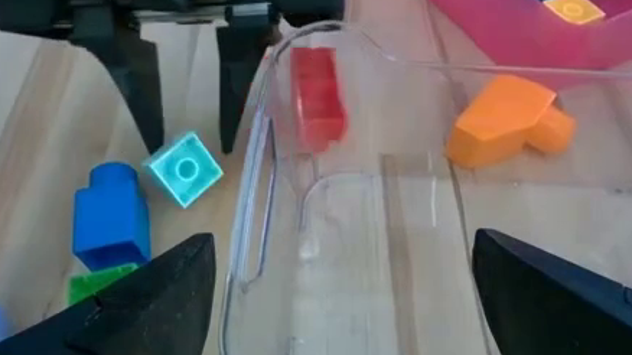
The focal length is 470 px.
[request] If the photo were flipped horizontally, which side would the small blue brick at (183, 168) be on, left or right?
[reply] right
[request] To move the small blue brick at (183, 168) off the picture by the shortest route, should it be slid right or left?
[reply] left
